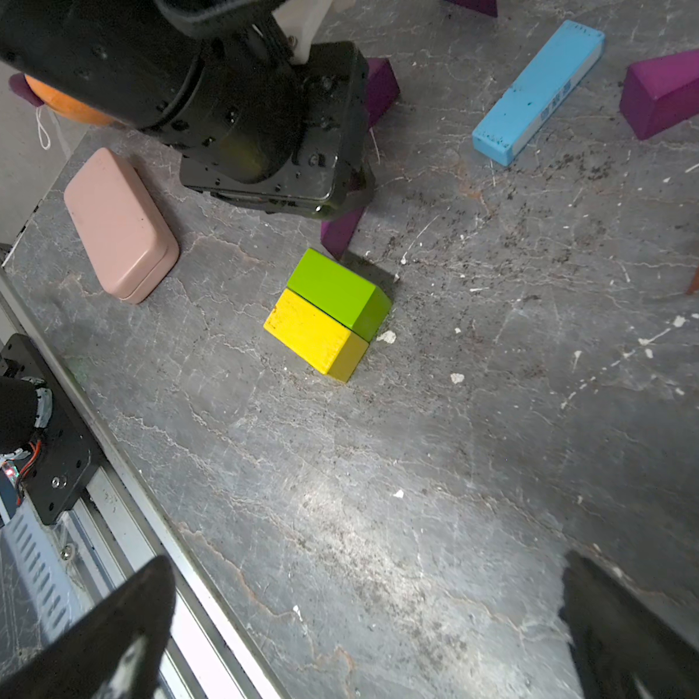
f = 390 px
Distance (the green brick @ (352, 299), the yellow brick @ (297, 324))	0.039 meters
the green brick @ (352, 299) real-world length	0.066 meters
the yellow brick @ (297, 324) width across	0.029 meters
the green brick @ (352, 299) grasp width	0.028 meters
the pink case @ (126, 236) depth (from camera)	0.339 meters
